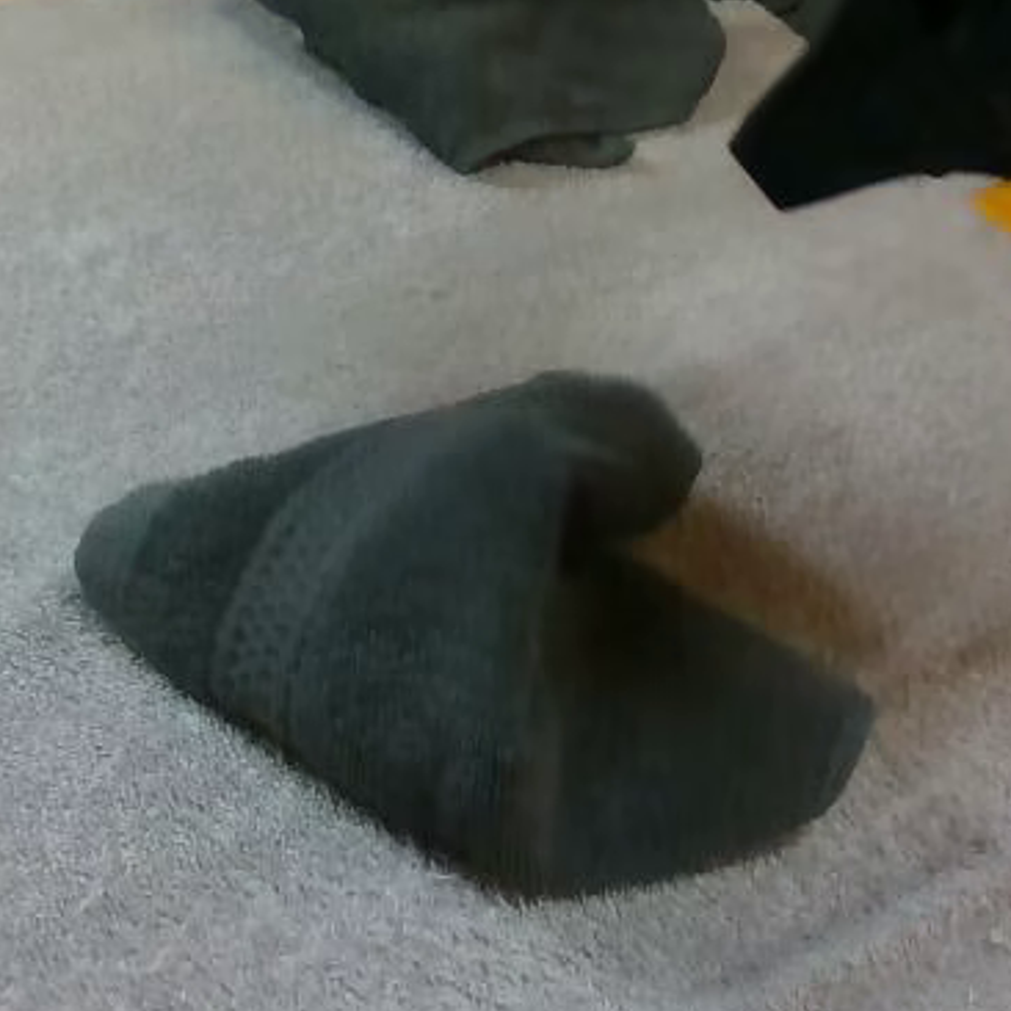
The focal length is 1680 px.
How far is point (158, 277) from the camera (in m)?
0.502
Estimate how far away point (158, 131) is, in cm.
54.4
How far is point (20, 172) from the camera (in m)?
0.517
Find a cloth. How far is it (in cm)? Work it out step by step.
Location: (495, 62)
Edges: (332, 69), (716, 69)
Span in pixels = 716 - 332 = 384 px
Actual span ~ 14.6 cm
Depth = focal length * actual span / span in pixels = 1680 * 14.6 / 384 = 63.9 cm
